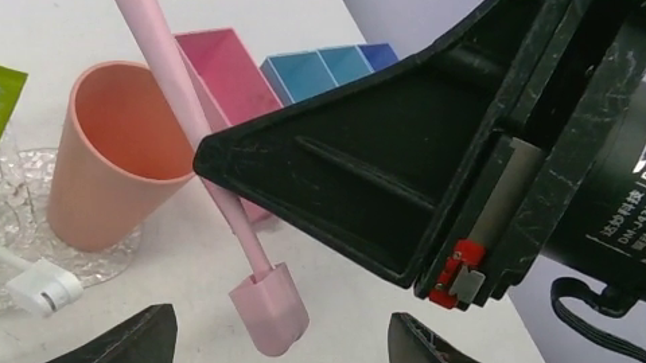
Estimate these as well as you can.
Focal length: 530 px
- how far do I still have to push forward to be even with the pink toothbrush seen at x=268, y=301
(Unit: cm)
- 2.3 cm
